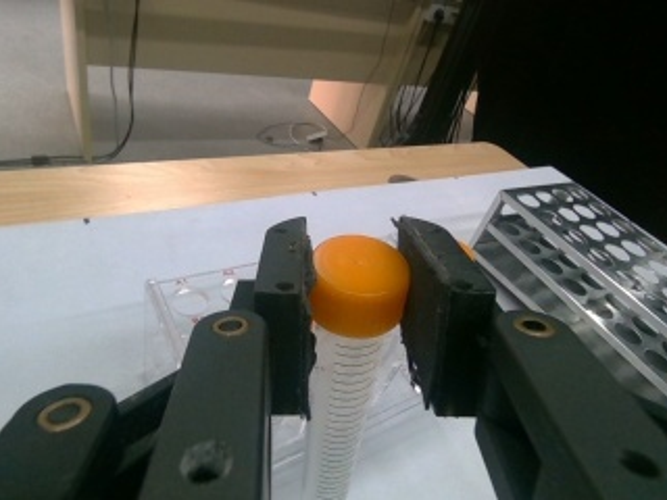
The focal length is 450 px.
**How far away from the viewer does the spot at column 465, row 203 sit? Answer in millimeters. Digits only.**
500

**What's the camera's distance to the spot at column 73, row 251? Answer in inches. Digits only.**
12

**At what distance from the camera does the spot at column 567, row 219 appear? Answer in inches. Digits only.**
14

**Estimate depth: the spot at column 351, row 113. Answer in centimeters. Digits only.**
203

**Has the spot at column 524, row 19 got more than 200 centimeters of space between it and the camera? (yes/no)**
no

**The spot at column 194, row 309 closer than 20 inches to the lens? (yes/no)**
yes

